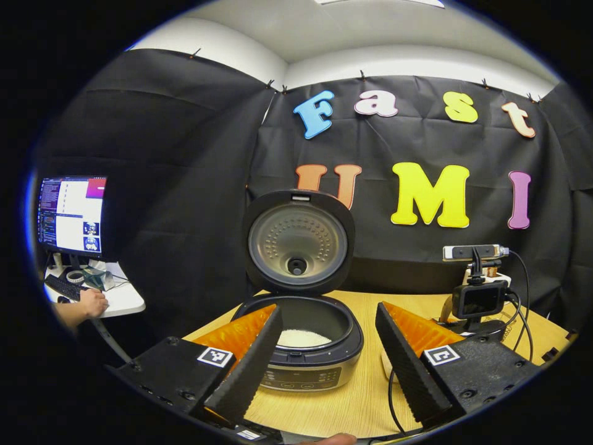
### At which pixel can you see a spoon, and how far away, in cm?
I can't tell, because I don't see any spoon.

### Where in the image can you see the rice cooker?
[302, 352]

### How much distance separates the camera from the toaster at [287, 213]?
I can't tell, because I don't see any toaster.

